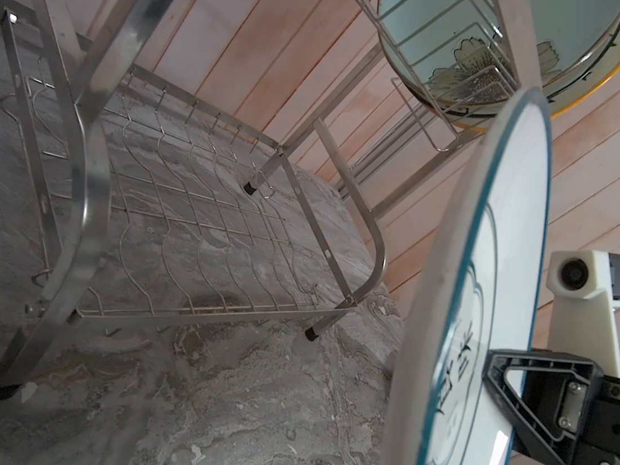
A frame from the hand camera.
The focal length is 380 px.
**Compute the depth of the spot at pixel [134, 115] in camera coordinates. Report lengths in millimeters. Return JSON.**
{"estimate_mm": 487}

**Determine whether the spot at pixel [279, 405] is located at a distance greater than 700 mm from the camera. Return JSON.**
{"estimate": false}

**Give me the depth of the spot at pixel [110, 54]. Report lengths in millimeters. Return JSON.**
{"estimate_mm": 187}

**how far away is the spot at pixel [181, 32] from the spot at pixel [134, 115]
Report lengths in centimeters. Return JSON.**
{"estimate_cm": 11.9}

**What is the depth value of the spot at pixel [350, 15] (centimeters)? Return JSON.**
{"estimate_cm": 59.7}

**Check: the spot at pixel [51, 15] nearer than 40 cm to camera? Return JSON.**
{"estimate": true}

